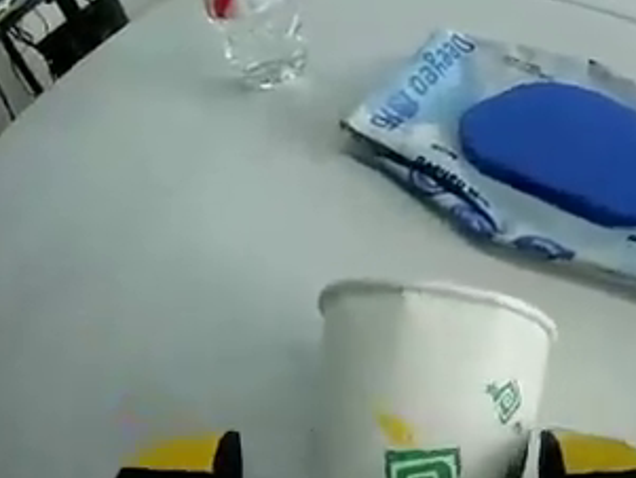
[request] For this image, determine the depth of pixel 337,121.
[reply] 10.6 in.
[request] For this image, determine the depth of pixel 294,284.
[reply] 8.1 in.
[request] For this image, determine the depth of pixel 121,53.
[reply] 19.5 in.
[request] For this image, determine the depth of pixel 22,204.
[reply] 13.8 in.
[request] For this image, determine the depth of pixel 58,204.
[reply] 12.8 in.
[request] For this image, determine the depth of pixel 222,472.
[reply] 3.4 in.
